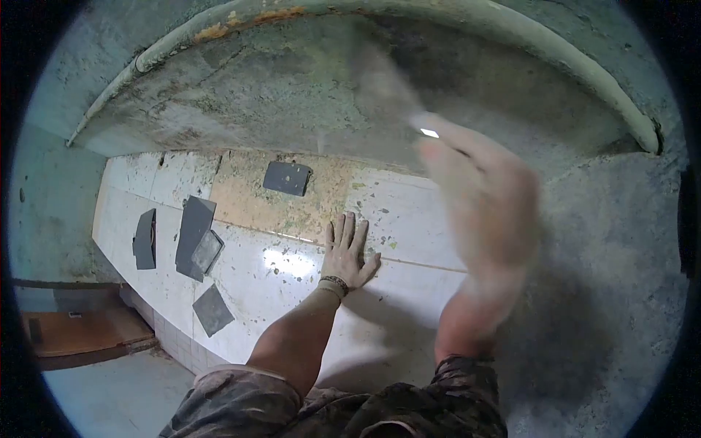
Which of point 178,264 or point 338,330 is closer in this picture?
point 338,330

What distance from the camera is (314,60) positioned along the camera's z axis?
0.660ft

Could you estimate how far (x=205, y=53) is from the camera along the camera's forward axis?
0.177 m

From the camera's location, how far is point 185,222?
0.566 metres

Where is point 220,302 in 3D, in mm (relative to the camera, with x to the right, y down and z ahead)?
(-364, 223, 513)

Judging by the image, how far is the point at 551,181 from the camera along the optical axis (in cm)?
28.1

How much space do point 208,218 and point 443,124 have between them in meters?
0.629

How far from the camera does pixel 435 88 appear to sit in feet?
0.679

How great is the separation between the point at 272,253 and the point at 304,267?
0.283 ft

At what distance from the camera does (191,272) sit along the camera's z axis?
0.537 metres

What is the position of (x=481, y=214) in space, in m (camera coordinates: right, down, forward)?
(0.073, -0.004, 0.112)

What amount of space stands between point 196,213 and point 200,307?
0.929ft

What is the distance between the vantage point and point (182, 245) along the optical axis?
55.7cm

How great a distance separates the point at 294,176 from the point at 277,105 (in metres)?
0.217

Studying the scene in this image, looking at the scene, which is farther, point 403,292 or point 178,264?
point 178,264

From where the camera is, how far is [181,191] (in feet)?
1.914

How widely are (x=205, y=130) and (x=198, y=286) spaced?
0.438 meters

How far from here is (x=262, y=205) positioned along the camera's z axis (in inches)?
20.73

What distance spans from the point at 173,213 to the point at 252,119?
49.2cm

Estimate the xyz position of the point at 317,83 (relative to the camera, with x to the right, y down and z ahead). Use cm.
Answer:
(-4.4, -17.6, 24.5)

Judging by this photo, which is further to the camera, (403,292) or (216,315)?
(216,315)
